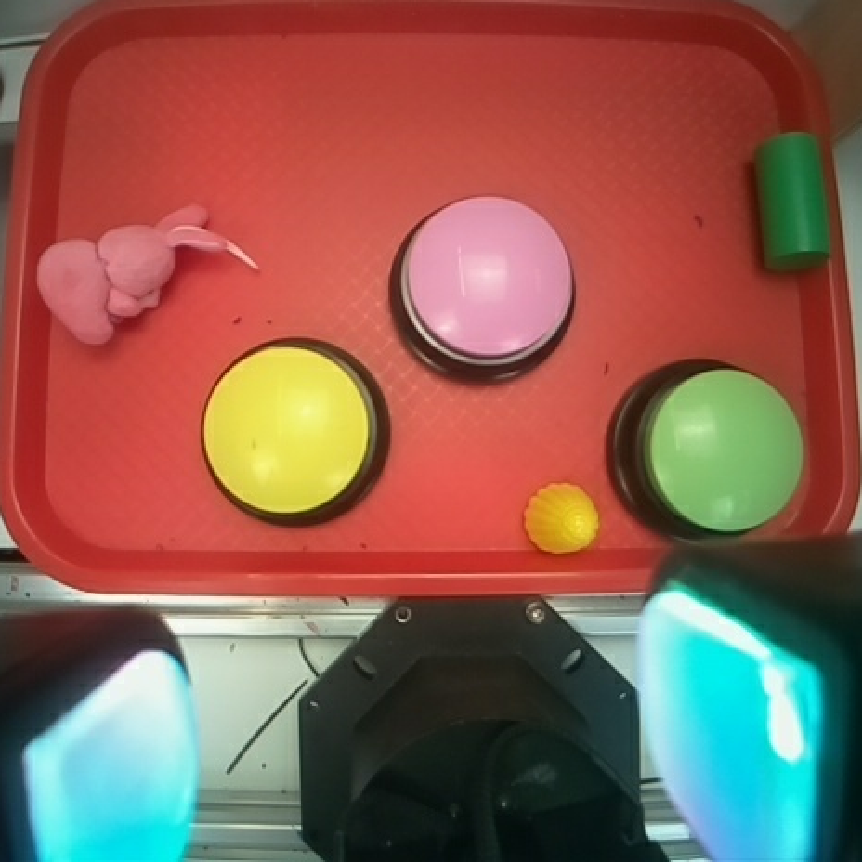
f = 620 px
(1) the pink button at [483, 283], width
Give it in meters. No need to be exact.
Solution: 0.08 meters
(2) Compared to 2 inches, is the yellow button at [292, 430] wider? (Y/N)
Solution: Y
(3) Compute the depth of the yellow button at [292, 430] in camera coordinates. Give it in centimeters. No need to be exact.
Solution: 26 centimeters
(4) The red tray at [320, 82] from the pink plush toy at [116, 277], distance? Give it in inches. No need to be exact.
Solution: 6 inches
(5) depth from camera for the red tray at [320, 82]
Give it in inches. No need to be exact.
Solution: 12 inches
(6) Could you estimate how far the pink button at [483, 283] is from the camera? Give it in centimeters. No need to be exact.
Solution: 27 centimeters
